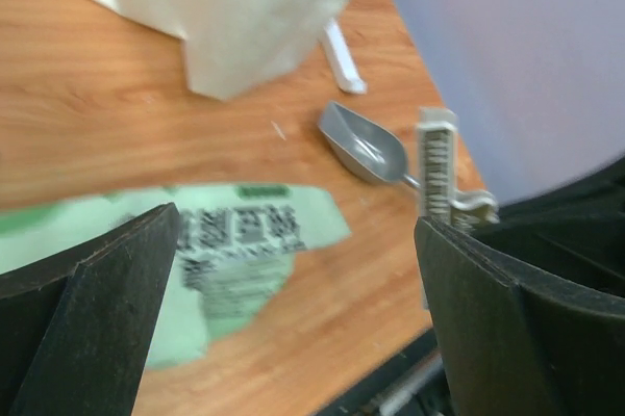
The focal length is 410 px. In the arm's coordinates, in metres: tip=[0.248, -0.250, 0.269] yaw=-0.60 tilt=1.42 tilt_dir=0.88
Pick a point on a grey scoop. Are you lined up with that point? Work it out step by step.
Grey scoop: at (359, 139)
Spot straight below the gripper: (176, 293)
Offset right in the image ~ 0.237 m
Offset up in the image ~ 0.256 m
Image right, in the arm's axes = (cos(yaw), sin(yaw)) = (cos(-0.60), sin(-0.60)) = (0.825, -0.565)
Image up, in the arm's axes = (-sin(yaw), cos(yaw)) = (0.565, 0.825)
Move = offset right * image right + offset up * image up = 0.237 * (0.825, -0.565) + 0.256 * (0.565, 0.825) = (0.340, 0.077) m
New position = tip + move = (0.248, -0.250) + (0.340, 0.077) = (0.588, -0.173) m
Distance to move = sqrt(0.340**2 + 0.077**2) = 0.349 m
Lined up (within 0.02 m)? 0.349 >= 0.02, so no
